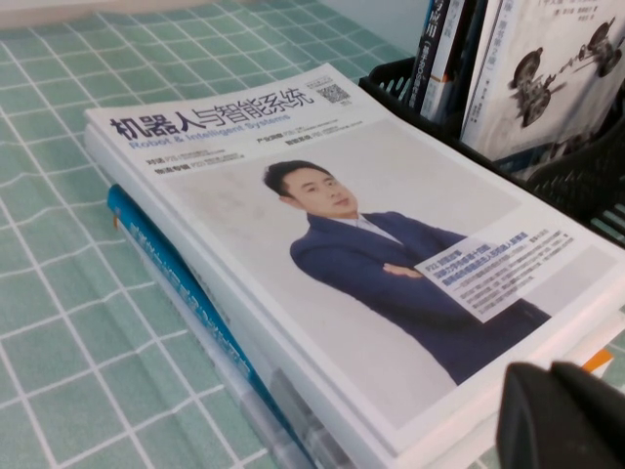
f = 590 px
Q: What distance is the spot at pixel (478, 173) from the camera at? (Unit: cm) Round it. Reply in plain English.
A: Close to 42 cm.
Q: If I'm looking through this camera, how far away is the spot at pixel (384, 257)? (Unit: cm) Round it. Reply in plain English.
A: Close to 34 cm.
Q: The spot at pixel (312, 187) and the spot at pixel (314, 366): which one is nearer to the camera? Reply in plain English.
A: The spot at pixel (314, 366).
